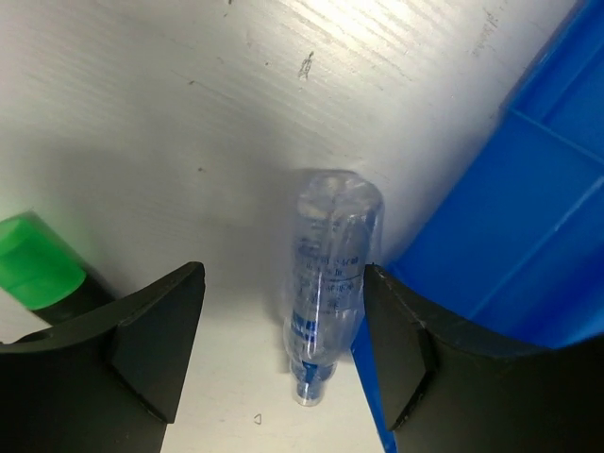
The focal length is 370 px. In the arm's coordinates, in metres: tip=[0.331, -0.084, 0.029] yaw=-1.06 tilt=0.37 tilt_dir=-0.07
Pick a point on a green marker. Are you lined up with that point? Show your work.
Green marker: at (38, 269)
Spot straight below the gripper: (274, 244)
Error right in the image ≈ -0.090 m
Error up in the image ≈ 0.010 m (measured in the arm's xy plane; from this camera angle, the point appears below the landing spot)
Image right, in the arm's axes = (cos(yaw), sin(yaw)) = (cos(-1.06), sin(-1.06)) = (0.489, -0.872)
Image up, in the arm's axes = (-sin(yaw), cos(yaw)) = (0.872, 0.489)
Move = error right · image right + error up · image up = -0.090 · (0.489, -0.872) + 0.010 · (0.872, 0.489) = (-0.035, 0.083) m
New position = tip + move = (0.331, -0.084) + (-0.035, 0.083) = (0.296, -0.001) m
Length of the move = √((-0.035)² + 0.083²) = 0.090 m
Lined up (within 0.02 m)? 0.090 ≥ 0.02, so no
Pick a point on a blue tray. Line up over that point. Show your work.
Blue tray: at (528, 226)
Spot straight below the gripper: (274, 244)
Error right in the image ≈ 0.078 m
Error up in the image ≈ 0.031 m
Image right, in the arm's axes = (cos(yaw), sin(yaw)) = (cos(-1.06), sin(-1.06)) = (0.489, -0.872)
Image up, in the arm's axes = (-sin(yaw), cos(yaw)) = (0.872, 0.489)
Move = error right · image right + error up · image up = 0.078 · (0.489, -0.872) + 0.031 · (0.872, 0.489) = (0.065, -0.053) m
New position = tip + move = (0.331, -0.084) + (0.065, -0.053) = (0.396, -0.137) m
Length of the move = √(0.065² + (-0.053)²) = 0.084 m
Lined up before the move (within 0.02 m)? 0.084 ≥ 0.02, so no
